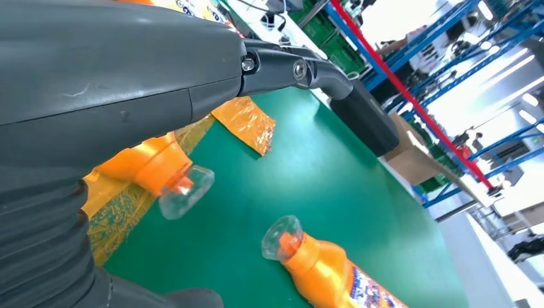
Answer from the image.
How far is the point at (261,15) from where the picture was taken?
1: 171 centimeters 2: 81 centimeters
2

Where along the depth axis is the point at (274,20), counting from the camera?
1: 82 centimeters 2: 141 centimeters 3: 241 centimeters
1

I'd like the distance from the camera to the point at (310,282).
1: 7 centimeters 2: 15 centimeters 3: 32 centimeters 4: 70 centimeters
3

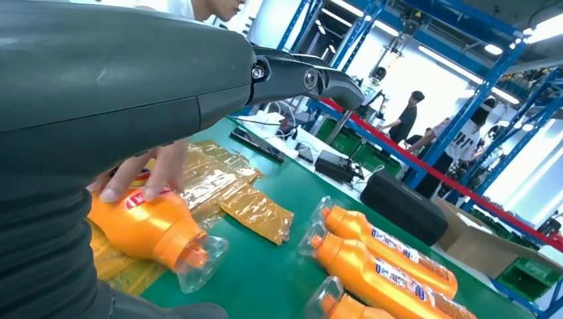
How far is the point at (224,301) from where the picture was taken?
1: 64 centimeters 2: 31 centimeters 3: 133 centimeters
2

Where along the depth axis is the point at (141,248), counting from the camera?
1: 98 centimeters 2: 52 centimeters 3: 28 centimeters 4: 15 centimeters
3

I'd like the distance from the camera to the point at (160,236).
1: 18 centimeters 2: 27 centimeters 3: 63 centimeters 4: 42 centimeters
2

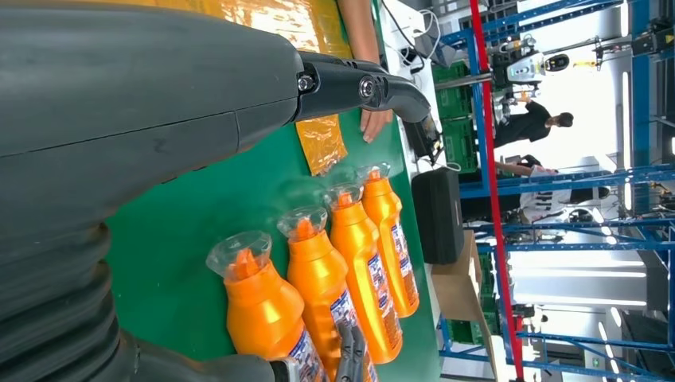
How far is the point at (202,267) from where the picture was taken?
1: 48 centimeters 2: 32 centimeters 3: 21 centimeters 4: 14 centimeters
2

Where along the depth axis is the point at (265,351), counting from the camera?
1: 15 centimeters 2: 31 centimeters 3: 66 centimeters
2

I'd like the distance from the camera to the point at (268,347).
1: 55 centimeters 2: 97 centimeters 3: 171 centimeters 4: 32 centimeters
4

